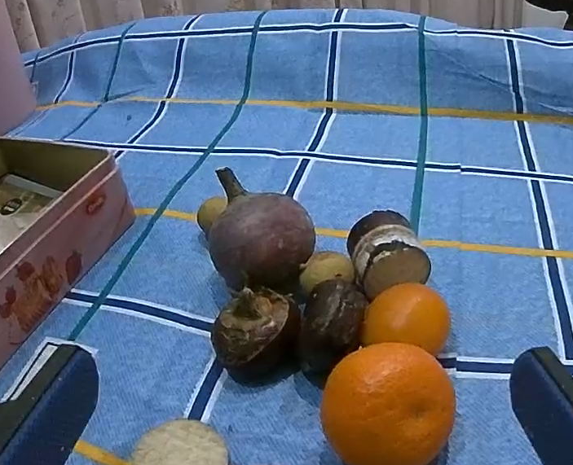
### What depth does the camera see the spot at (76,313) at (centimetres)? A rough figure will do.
25 centimetres

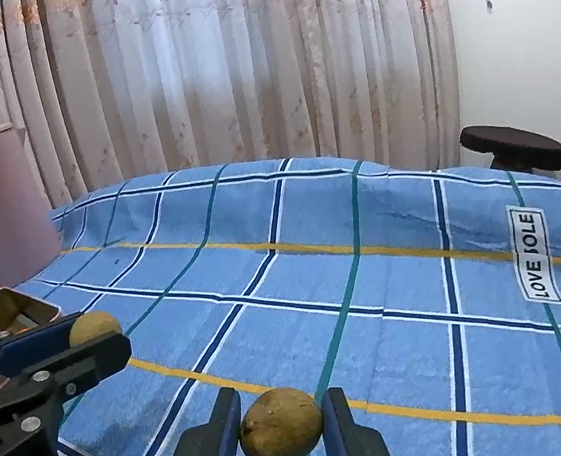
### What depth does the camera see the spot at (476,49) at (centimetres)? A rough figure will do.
189 centimetres

